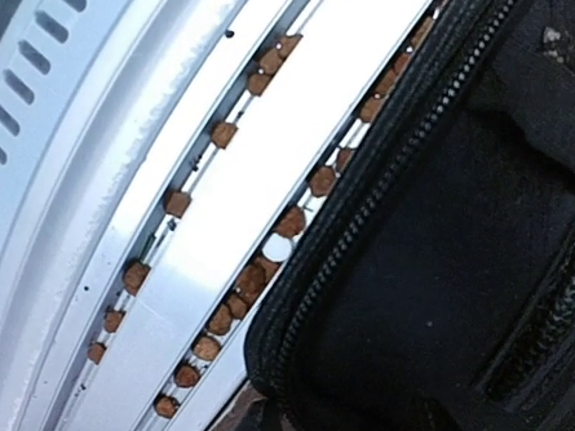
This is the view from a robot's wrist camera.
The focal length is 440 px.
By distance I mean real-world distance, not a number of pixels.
measured distance the point at (514, 334) to the point at (339, 142):
7 cm
the point at (53, 137) z-depth:
12 cm
the point at (339, 142) depth estimate:
11 cm
nearest to cam (the point at (446, 341)|the point at (209, 218)):
the point at (446, 341)
camera depth of the point at (535, 39):
8 cm
